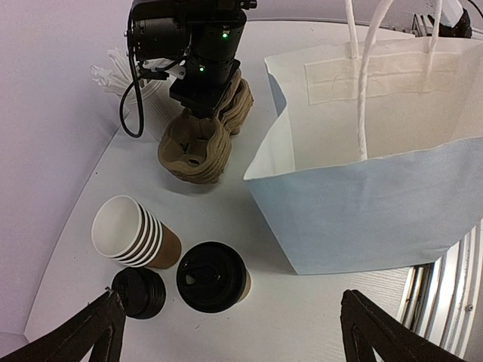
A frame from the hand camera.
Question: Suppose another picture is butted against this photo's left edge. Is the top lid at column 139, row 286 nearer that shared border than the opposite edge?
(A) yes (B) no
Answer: (A)

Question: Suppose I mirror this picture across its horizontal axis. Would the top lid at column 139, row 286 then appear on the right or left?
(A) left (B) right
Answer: (A)

